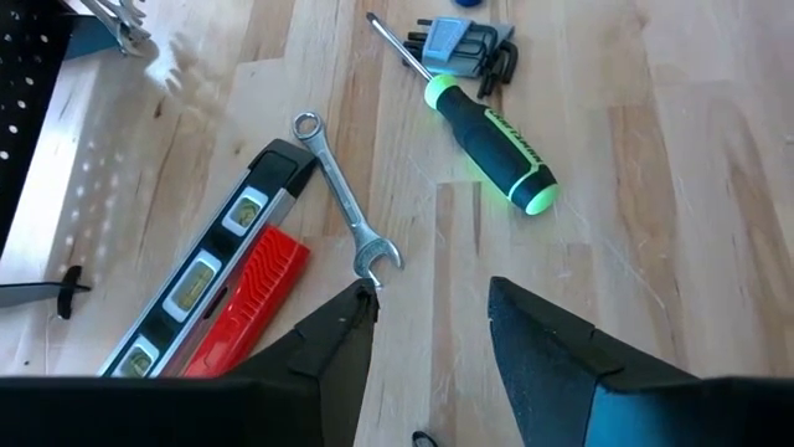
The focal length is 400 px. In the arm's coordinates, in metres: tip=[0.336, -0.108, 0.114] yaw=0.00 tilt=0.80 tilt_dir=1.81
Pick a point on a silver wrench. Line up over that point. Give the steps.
Silver wrench: pixel (341, 198)
Where the gripper would land: (472, 351)
Gap right in the image ≈ -0.077 m
Gap up in the image ≈ 0.097 m
Image right, in the arm's axes = (cos(yaw), sin(yaw)) = (cos(0.00), sin(0.00)) = (1.000, 0.000)
Image up, in the arm's axes = (-sin(yaw), cos(yaw)) = (0.000, 1.000)
Move = gap right × image right + gap up × image up = -0.077 × (1.000, 0.000) + 0.097 × (0.000, 1.000) = (-0.077, 0.097) m
Target = tip + move = (0.336, -0.108) + (-0.077, 0.097) = (0.259, -0.011) m
Distance to move = √((-0.077)² + 0.097²) = 0.124 m
Lined up already (within 0.02 m)? 0.124 ≥ 0.02, so no
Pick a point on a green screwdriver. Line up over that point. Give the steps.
Green screwdriver: pixel (489, 142)
Where the gripper would land: (472, 351)
Gap right in the image ≈ 0.020 m
Gap up in the image ≈ 0.109 m
Image right, in the arm's axes = (cos(yaw), sin(yaw)) = (cos(0.00), sin(0.00)) = (1.000, 0.000)
Image up, in the arm's axes = (-sin(yaw), cos(yaw)) = (0.000, 1.000)
Move = gap right × image right + gap up × image up = 0.020 × (1.000, 0.000) + 0.109 × (0.000, 1.000) = (0.020, 0.109) m
Target = tip + move = (0.336, -0.108) + (0.020, 0.109) = (0.356, 0.001) m
Distance to move = √(0.020² + 0.109²) = 0.111 m
Lined up already (within 0.02 m)? 0.111 ≥ 0.02, so no
